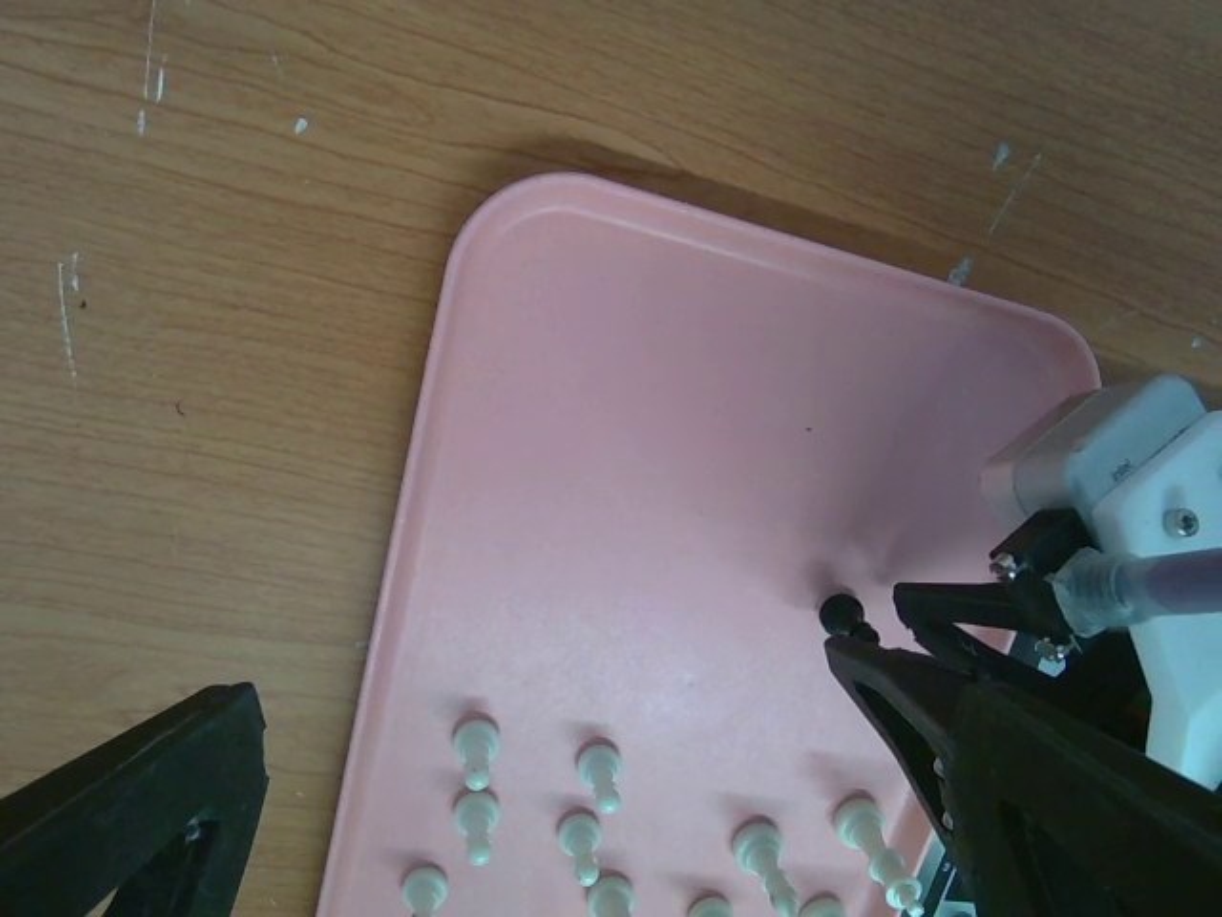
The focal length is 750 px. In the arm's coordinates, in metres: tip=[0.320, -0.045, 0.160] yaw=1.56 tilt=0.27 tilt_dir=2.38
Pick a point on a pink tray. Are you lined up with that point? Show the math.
Pink tray: pixel (697, 421)
Where the gripper would land: (523, 464)
Gap right in the picture ≈ 0.056 m
Gap up in the picture ≈ 0.013 m
Picture right, in the arm's axes = (cos(yaw), sin(yaw)) = (cos(1.56), sin(1.56)) = (0.011, 1.000)
Picture up, in the arm's axes = (-sin(yaw), cos(yaw)) = (-1.000, 0.011)
Move = gap right × picture right + gap up × picture up = 0.056 × (0.011, 1.000) + 0.013 × (-1.000, 0.011) = (-0.012, 0.056) m
Target = tip + move = (0.320, -0.045) + (-0.012, 0.056) = (0.308, 0.011) m
Length of the move = √((-0.012)² + 0.056²) = 0.057 m
Lined up (within 0.02 m)? 0.057 ≥ 0.02, so no
